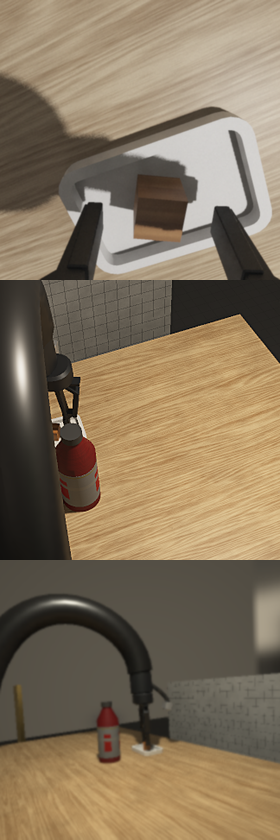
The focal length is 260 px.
- the surface at (264, 64) depth from viewpoint: 11.6cm.
- the block at (159, 208) depth: 11.1cm.
- the tray at (201, 176) z distance from camera: 13.0cm.
- viewer distance to the surface at (143, 130): 12.5cm.
- depth to the surface at (43, 10): 10.6cm.
